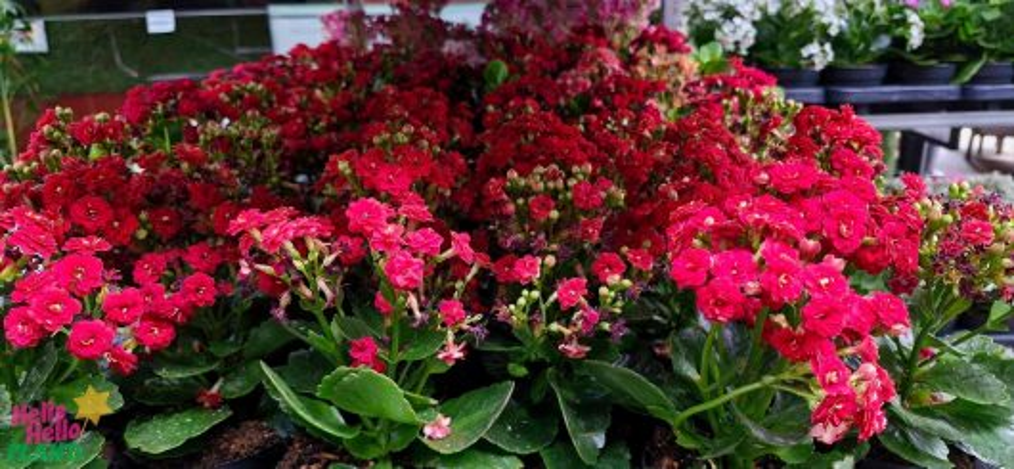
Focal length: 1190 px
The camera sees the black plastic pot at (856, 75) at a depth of 2.09 m.
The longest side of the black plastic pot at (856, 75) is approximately 0.11 m.
